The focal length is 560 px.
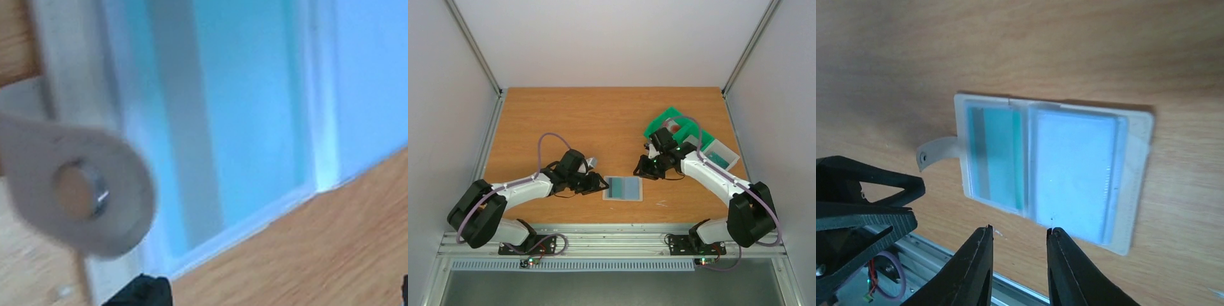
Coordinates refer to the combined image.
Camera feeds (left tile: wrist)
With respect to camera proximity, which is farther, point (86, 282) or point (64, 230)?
point (86, 282)

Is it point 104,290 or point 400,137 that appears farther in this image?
point 400,137

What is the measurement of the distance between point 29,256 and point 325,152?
0.304 feet

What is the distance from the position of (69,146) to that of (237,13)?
7.0 cm

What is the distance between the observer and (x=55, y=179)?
96 mm

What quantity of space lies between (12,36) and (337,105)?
10.1 centimetres

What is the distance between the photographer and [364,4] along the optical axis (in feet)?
0.567

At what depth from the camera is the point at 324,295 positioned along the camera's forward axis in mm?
213

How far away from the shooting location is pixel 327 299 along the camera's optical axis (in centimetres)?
21.5

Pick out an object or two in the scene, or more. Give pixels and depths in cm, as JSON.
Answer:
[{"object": "blue-grey card", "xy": [380, 13], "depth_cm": 17.8}, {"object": "teal card", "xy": [216, 56], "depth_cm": 14.4}]

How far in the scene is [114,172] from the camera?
0.292ft

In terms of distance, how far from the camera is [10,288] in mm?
132

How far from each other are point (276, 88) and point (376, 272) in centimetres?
11.5

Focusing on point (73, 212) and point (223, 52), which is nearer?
point (73, 212)

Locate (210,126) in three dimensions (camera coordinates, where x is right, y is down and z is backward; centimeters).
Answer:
(0.2, -0.7, -14.8)

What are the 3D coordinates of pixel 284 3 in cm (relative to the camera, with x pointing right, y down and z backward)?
(2.3, -4.2, -15.3)

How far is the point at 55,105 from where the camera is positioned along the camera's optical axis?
4.92 inches

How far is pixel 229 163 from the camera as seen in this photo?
154 millimetres
